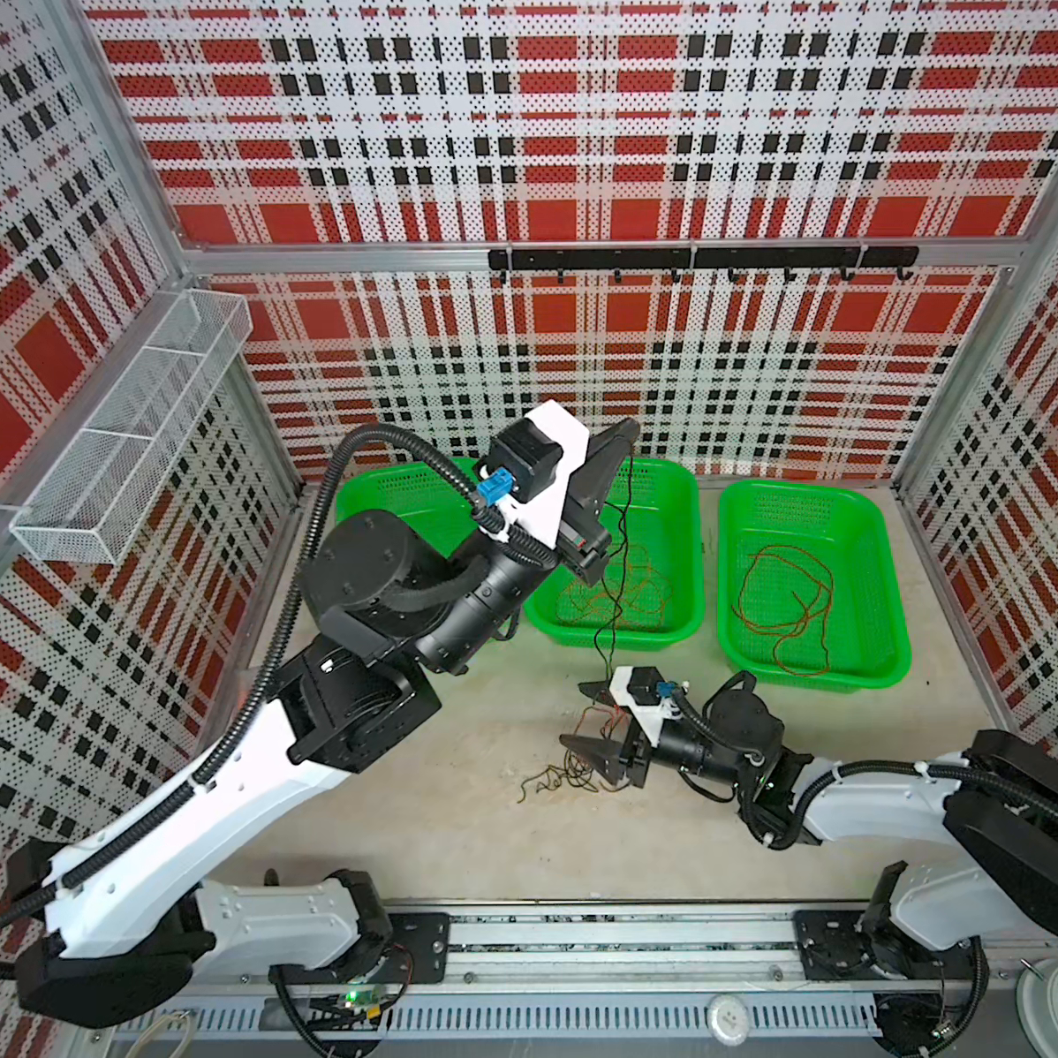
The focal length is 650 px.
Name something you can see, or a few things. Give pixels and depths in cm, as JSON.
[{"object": "black hook rail", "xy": [562, 262], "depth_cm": 89.7}]
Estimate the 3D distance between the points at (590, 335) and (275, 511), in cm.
68.4
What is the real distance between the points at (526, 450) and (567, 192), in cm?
68.2
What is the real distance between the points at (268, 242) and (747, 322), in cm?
71.8
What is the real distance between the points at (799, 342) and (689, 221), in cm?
28.8
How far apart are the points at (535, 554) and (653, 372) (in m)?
0.819
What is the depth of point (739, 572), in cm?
110.8
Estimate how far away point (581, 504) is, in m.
0.398
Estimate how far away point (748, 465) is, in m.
1.268
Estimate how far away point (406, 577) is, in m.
0.333
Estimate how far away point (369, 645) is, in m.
0.364
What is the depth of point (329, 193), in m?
0.859
